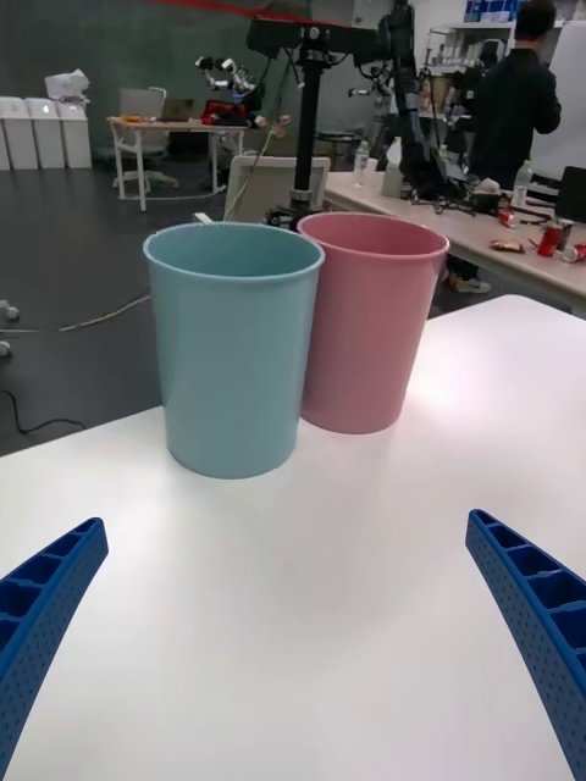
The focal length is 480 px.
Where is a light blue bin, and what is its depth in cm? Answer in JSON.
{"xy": [235, 326], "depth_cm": 39.6}
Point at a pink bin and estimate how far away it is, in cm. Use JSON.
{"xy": [375, 291], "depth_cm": 47.1}
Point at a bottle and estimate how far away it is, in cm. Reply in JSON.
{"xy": [521, 186], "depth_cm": 226.2}
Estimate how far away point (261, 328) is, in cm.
40.2
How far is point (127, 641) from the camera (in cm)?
34.8
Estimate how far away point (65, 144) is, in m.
5.373
